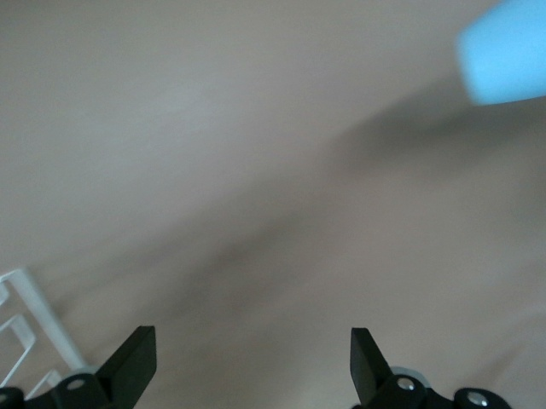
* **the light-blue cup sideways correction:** 178 millimetres right
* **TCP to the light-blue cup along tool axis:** 96 millimetres
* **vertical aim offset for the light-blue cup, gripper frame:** 173 millimetres up
